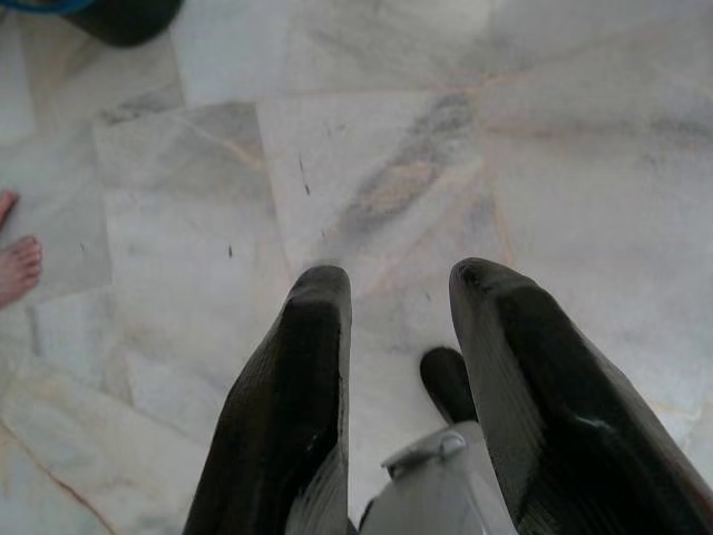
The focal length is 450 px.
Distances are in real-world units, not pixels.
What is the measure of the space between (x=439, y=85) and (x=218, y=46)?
396 mm

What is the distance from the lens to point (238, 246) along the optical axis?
0.734 metres

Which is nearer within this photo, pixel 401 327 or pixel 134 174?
pixel 401 327

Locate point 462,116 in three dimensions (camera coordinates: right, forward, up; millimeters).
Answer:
(158, 657, 211)

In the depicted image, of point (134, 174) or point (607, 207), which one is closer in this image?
point (607, 207)

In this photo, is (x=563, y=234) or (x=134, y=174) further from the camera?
(x=134, y=174)

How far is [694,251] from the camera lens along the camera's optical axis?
1.905ft

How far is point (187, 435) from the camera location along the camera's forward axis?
74.3 centimetres

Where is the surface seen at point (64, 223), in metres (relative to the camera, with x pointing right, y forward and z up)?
(-0.540, 0.846, 0.071)

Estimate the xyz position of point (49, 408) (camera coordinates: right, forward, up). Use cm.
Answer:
(-55.5, 82.8, -26.8)

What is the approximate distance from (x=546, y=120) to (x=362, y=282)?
1.135 feet

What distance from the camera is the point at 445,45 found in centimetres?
67.1

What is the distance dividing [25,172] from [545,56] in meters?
0.943

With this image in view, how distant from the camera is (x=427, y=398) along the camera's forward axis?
642 millimetres

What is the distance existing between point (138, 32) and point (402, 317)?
0.683 meters

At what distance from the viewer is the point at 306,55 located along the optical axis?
727 mm

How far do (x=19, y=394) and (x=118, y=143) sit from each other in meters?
0.502

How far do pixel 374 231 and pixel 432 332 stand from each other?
0.558 feet

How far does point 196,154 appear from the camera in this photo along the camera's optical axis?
0.776 meters

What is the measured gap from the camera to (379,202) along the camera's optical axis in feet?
2.223

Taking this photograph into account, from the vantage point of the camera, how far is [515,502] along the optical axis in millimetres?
73
